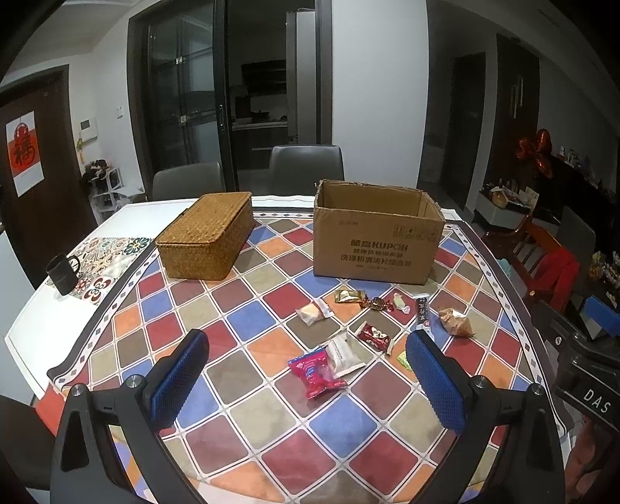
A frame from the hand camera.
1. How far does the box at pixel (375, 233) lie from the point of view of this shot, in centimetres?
39.1 cm
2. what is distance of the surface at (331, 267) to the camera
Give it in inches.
17.9 in
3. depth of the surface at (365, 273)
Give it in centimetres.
45.2 cm
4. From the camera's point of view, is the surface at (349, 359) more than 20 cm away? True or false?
True
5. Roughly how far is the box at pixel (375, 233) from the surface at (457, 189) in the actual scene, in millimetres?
3127 mm
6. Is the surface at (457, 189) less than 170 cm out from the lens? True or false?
False
